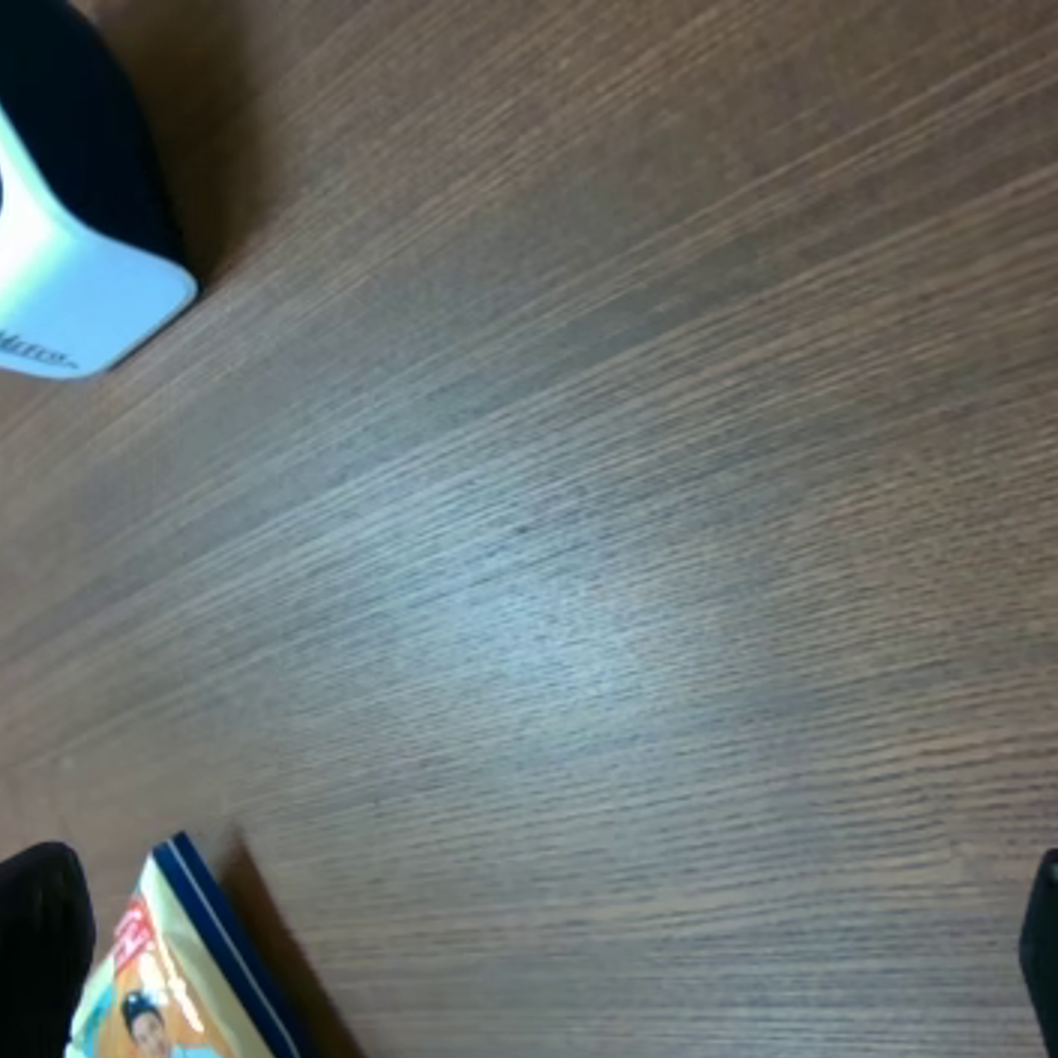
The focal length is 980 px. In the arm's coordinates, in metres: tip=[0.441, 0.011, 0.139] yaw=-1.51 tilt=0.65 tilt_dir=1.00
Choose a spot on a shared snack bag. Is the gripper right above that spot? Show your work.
Shared snack bag: pixel (184, 1017)
Going straight down, the gripper lands at: (899, 655)
Error right in the image ≈ -0.228 m
Error up in the image ≈ -0.146 m
Image right, in the arm's axes = (cos(yaw), sin(yaw)) = (cos(-1.51), sin(-1.51)) = (0.061, -0.998)
Image up, in the arm's axes = (-sin(yaw), cos(yaw)) = (0.998, 0.061)
Move = error right × image right + error up × image up = -0.228 × (0.061, -0.998) + (-0.146) × (0.998, 0.061) = (-0.160, 0.219) m
New position = tip + move = (0.441, 0.011) + (-0.160, 0.219) = (0.281, 0.230) m
Length of the move = √((-0.160)² + 0.219²) = 0.271 m
Lined up (within 0.02 m)? 0.271 ≥ 0.02, so no
